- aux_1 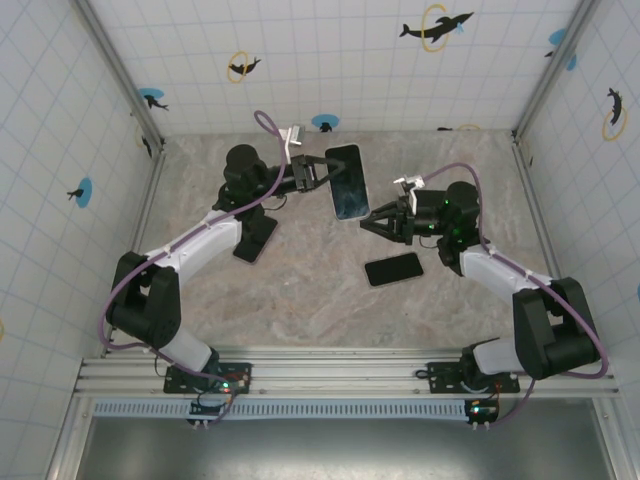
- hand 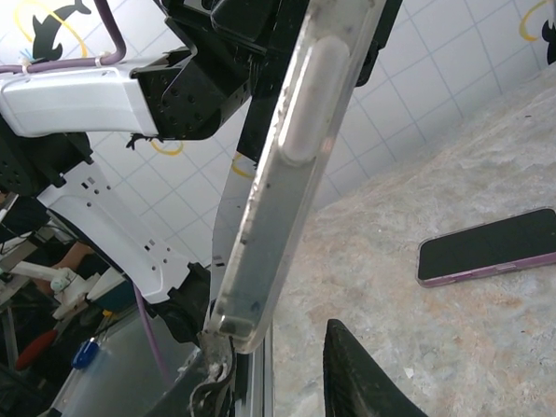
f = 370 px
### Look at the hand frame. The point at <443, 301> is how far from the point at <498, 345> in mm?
76 millimetres

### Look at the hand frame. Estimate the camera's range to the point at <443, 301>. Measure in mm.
393 millimetres

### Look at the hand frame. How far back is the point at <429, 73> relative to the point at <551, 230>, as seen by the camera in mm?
338 millimetres

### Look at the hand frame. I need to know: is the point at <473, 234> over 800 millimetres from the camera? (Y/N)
N

